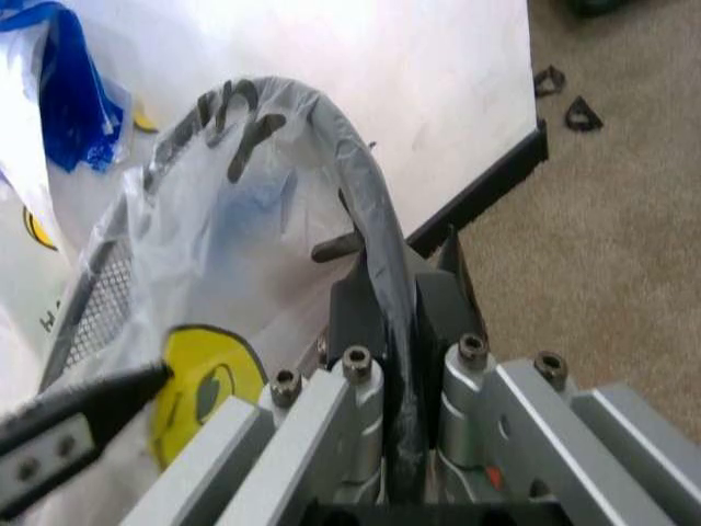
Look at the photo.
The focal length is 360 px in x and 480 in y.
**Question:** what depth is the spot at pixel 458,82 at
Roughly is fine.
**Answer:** about 0.46 m

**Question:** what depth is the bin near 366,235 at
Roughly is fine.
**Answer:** about 0.11 m

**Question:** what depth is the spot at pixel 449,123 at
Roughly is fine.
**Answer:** about 0.48 m

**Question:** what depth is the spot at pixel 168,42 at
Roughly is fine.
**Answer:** about 0.34 m

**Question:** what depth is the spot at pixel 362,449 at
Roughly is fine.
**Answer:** about 0.09 m

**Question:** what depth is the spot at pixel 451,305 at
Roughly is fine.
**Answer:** about 0.10 m

